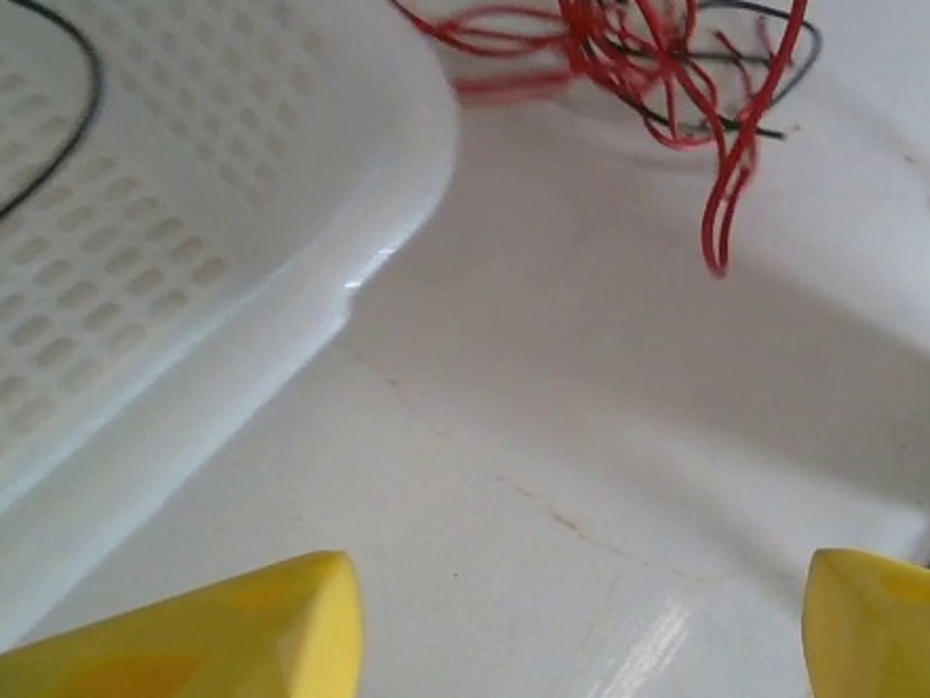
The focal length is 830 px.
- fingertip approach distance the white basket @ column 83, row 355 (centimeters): 13.6
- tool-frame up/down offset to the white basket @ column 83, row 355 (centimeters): down 5.0
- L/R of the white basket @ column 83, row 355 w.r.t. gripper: left
